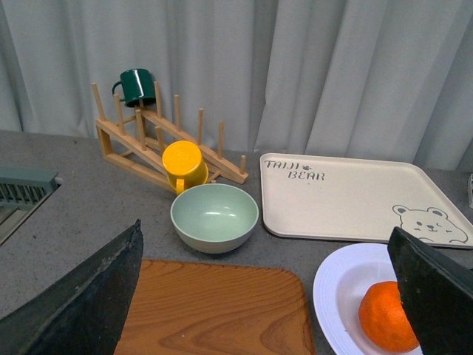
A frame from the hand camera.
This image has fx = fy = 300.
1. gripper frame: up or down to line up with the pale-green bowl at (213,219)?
Go down.
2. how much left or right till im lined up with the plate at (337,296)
My estimate is 12.4 centimetres to the right.
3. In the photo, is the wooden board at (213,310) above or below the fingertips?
In the photo, the wooden board at (213,310) is below the fingertips.
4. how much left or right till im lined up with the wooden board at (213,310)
My estimate is 3.8 centimetres to the left.
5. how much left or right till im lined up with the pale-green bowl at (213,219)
My estimate is 4.8 centimetres to the left.
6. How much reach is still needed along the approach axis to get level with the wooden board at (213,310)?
Approximately 16.0 centimetres.
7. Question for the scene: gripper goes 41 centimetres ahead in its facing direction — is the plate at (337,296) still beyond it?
No
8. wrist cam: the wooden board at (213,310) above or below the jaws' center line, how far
25.8 centimetres down in the tool frame.
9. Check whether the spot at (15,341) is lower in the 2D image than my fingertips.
Yes.
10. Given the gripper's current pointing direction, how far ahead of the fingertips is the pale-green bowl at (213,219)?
Roughly 33.4 centimetres ahead of the tips.
